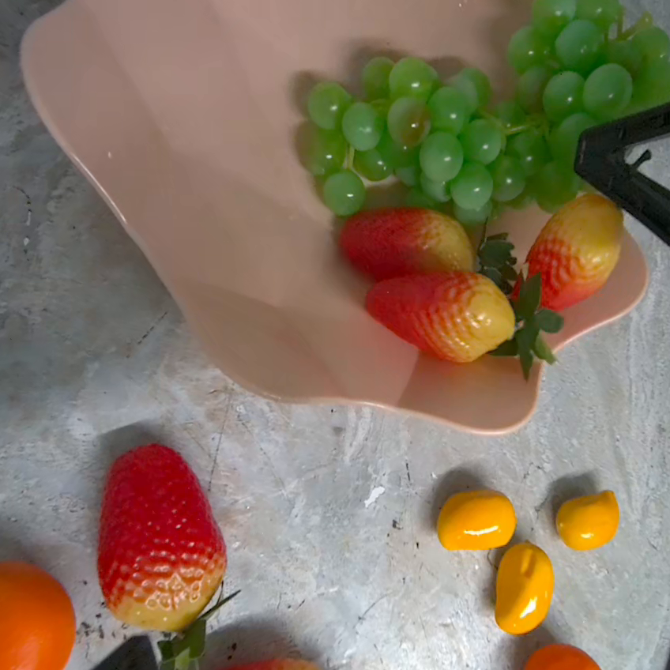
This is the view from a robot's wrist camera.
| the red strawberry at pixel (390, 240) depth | 230 mm |
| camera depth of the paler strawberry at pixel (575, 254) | 211 mm |
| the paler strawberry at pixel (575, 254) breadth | 32 mm |
